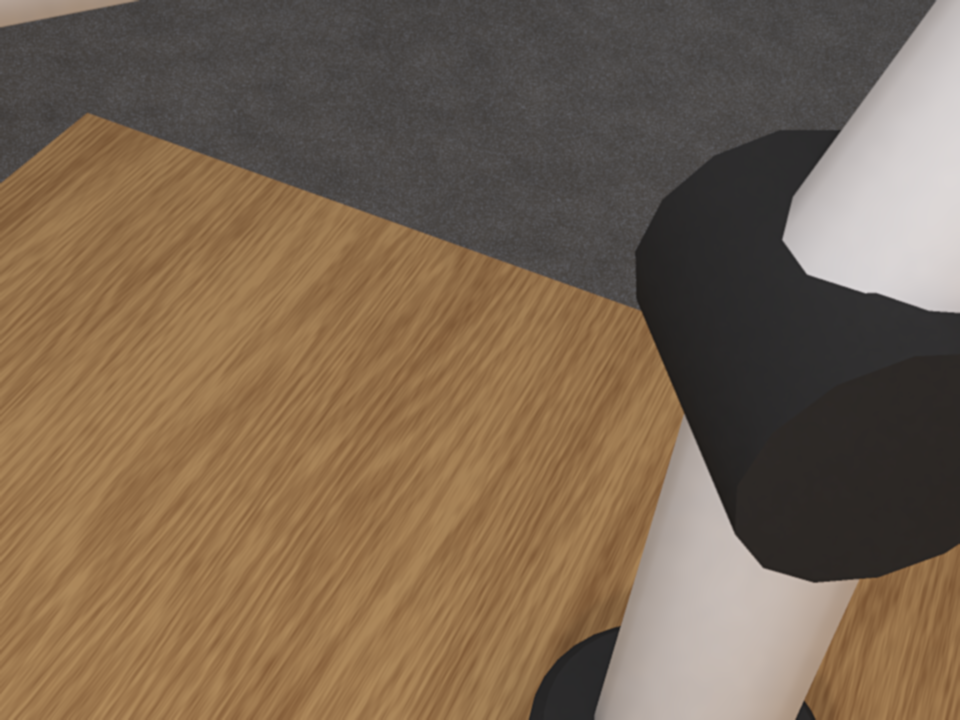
Point (808, 125) is at a depth of 1.98 meters.
Point (836, 638) is at a depth of 0.52 meters.
Point (277, 87) is at a depth of 1.90 meters.
